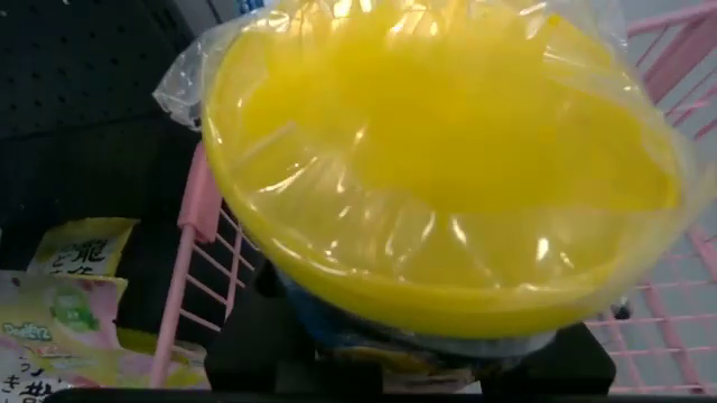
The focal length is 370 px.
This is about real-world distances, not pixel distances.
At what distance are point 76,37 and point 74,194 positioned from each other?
10.10 inches

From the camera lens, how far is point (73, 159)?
0.42 meters

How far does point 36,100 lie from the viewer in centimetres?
34.7

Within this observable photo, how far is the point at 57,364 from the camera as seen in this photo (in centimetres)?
32.1

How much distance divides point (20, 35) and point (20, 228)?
0.37m

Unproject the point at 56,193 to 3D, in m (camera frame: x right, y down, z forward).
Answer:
(-0.384, -0.014, 0.469)

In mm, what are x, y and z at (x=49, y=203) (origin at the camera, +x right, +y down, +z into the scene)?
(-407, -1, 487)

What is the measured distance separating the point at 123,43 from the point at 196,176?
14.7 centimetres

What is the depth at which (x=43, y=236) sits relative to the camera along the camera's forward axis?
0.52m

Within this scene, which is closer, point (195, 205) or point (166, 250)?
point (195, 205)

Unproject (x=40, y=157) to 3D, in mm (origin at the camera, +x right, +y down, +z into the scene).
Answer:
(-358, -53, 417)

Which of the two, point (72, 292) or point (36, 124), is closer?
point (72, 292)

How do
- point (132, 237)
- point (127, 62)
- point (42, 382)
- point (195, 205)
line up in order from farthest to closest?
1. point (132, 237)
2. point (42, 382)
3. point (127, 62)
4. point (195, 205)

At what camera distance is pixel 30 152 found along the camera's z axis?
410 mm

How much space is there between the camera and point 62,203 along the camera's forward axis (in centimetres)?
48.7

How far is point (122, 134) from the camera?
15.13 inches

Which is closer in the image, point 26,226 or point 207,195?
point 207,195

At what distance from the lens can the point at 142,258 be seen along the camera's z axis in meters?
0.48

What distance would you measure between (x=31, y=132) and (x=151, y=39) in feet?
0.68

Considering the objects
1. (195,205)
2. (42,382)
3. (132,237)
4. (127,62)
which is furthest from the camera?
(132,237)

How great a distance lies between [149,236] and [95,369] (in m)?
0.21

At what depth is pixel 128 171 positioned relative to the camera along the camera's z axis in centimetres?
43.6

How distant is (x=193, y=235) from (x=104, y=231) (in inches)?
14.38
